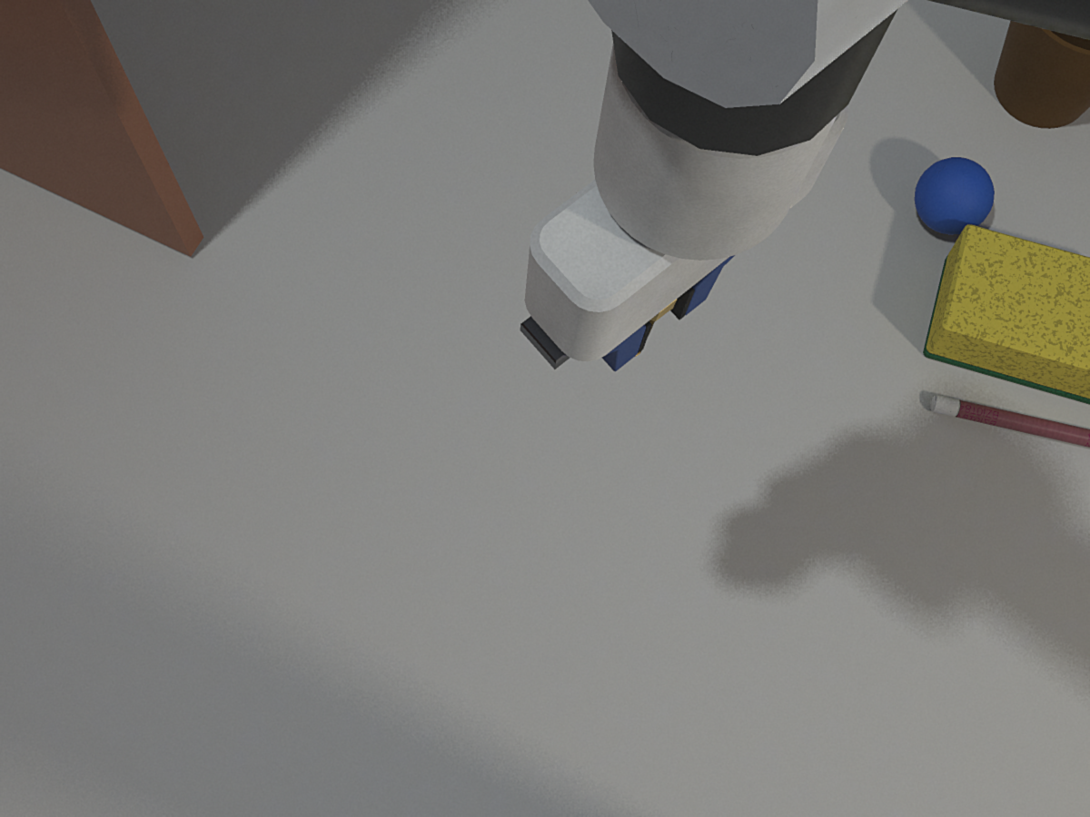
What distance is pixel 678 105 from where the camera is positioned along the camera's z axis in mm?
258

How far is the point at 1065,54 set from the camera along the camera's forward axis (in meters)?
0.72

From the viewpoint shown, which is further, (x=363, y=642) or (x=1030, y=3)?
(x=363, y=642)

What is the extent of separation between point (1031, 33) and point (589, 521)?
13.95 inches

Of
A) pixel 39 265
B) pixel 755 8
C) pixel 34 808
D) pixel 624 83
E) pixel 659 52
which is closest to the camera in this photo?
pixel 755 8

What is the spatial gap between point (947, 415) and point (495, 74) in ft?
1.08

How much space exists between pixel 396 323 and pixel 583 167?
14.5 cm

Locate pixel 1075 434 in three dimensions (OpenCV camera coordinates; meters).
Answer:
(0.281, 0.014, 0.714)

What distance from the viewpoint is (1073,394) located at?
72.6 centimetres

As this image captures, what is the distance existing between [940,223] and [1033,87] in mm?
98

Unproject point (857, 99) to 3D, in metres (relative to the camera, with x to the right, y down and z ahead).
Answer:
(0.185, -0.184, 0.799)

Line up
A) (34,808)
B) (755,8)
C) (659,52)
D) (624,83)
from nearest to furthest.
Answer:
1. (755,8)
2. (659,52)
3. (624,83)
4. (34,808)

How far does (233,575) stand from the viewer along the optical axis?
2.272 feet

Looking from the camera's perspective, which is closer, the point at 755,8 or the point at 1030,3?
the point at 1030,3

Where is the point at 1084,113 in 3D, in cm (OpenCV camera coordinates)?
(31.9, -17.4, 79.7)

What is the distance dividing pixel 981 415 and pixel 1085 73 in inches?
7.63

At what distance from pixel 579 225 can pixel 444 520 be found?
399 millimetres

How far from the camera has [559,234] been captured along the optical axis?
322 mm

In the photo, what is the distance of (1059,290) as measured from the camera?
71.0 cm

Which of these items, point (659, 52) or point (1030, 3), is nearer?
point (1030, 3)

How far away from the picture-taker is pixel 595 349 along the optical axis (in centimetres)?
34.6

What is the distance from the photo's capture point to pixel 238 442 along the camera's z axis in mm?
719

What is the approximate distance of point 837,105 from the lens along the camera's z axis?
263mm
